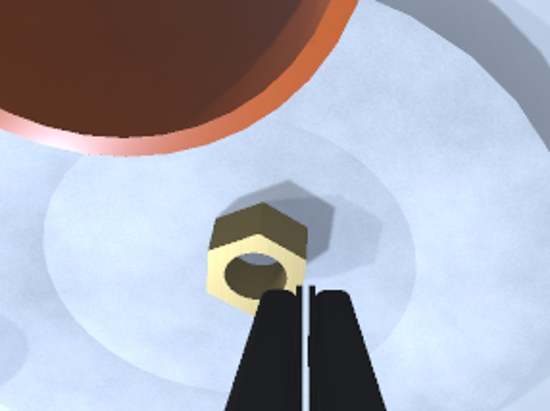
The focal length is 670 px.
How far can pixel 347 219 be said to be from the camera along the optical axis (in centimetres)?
23.0

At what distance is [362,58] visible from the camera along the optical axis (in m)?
0.18

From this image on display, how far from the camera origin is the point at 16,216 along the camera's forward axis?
9.26 inches

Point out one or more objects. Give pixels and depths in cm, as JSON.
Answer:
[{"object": "nut", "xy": [254, 237], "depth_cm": 21.5}, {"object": "plate", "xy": [125, 244], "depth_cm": 24.4}]

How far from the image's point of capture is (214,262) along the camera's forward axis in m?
0.22
